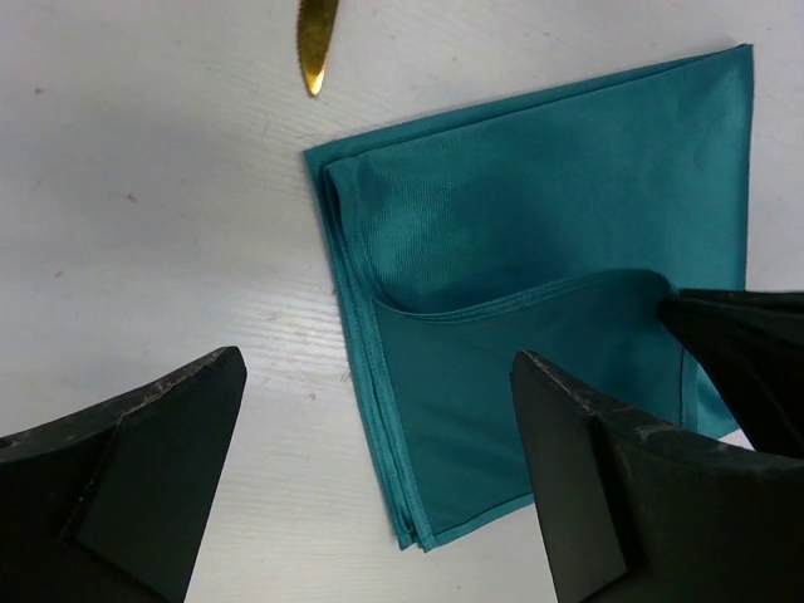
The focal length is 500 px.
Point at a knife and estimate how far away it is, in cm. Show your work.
Pixel: (314, 47)
Edges: (296, 43), (327, 49)
Size in pixels = sqrt((327 - 296)^2 + (49 - 43)^2) = 32 px
Actual size ≈ 1.3 cm
Distance = focal length * actual size / size in pixels = 500 * 1.3 / 32 = 20.3 cm
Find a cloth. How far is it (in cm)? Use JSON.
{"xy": [506, 226], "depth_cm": 25.5}
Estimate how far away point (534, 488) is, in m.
0.126
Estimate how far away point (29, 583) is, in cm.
6.9
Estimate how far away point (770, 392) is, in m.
0.184
